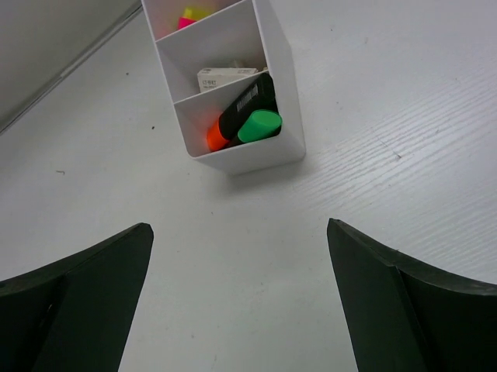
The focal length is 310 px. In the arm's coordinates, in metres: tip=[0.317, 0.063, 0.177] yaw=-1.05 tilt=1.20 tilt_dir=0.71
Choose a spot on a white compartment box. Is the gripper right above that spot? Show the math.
White compartment box: at (244, 31)
Spot straight below the gripper: (319, 250)
Offset right in the picture ~ -0.025 m
Offset up in the picture ~ 0.177 m
Picture right, in the arm's axes = (cos(yaw), sin(yaw)) = (cos(-1.05), sin(-1.05)) = (0.498, -0.867)
Picture up, in the arm's axes = (-sin(yaw), cos(yaw)) = (0.867, 0.498)
Move = offset right * picture right + offset up * picture up = -0.025 * (0.498, -0.867) + 0.177 * (0.867, 0.498) = (0.141, 0.110) m
Goal = tip + move = (0.317, 0.063) + (0.141, 0.110) = (0.458, 0.173) m
Distance to move = sqrt(0.141**2 + 0.110**2) = 0.179 m
Lined up (within 0.02 m)? 0.179 >= 0.02, so no
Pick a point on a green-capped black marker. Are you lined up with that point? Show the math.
Green-capped black marker: at (262, 124)
Spot straight below the gripper: (319, 250)
Offset right in the picture ~ -0.013 m
Offset up in the picture ~ 0.089 m
Picture right, in the arm's axes = (cos(yaw), sin(yaw)) = (cos(-1.05), sin(-1.05)) = (0.498, -0.867)
Picture up, in the arm's axes = (-sin(yaw), cos(yaw)) = (0.867, 0.498)
Move = offset right * picture right + offset up * picture up = -0.013 * (0.498, -0.867) + 0.089 * (0.867, 0.498) = (0.071, 0.056) m
Goal = tip + move = (0.317, 0.063) + (0.071, 0.056) = (0.388, 0.119) m
Distance to move = sqrt(0.071**2 + 0.056**2) = 0.090 m
Lined up (within 0.02 m)? 0.090 >= 0.02, so no
